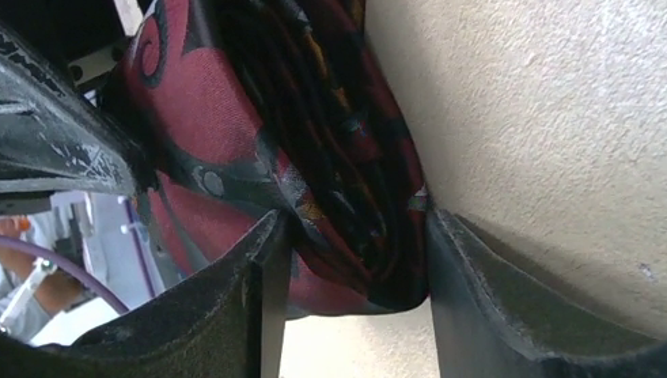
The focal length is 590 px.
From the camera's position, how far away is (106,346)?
69 millimetres

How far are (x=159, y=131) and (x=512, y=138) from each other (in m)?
0.090

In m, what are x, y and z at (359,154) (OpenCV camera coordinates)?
(0.007, -0.009, 0.149)

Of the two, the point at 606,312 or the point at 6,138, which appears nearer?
the point at 606,312

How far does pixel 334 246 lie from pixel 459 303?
45mm

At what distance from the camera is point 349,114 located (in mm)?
149

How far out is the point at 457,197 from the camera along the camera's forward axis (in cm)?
14.3

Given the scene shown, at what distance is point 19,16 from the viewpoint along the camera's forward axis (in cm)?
19.3

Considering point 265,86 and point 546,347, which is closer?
point 546,347

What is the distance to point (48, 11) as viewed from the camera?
0.211 meters

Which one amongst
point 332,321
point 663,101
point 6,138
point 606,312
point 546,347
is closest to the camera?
point 546,347

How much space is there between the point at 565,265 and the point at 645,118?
0.036 meters

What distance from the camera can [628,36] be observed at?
93 mm

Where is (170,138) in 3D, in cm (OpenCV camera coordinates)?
(-4.2, -1.3, 15.5)

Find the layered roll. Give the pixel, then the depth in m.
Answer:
(302, 109), 0.146 m

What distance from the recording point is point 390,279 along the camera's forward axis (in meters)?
0.148

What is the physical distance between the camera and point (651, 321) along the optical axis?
0.102m

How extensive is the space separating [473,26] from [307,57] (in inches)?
1.76
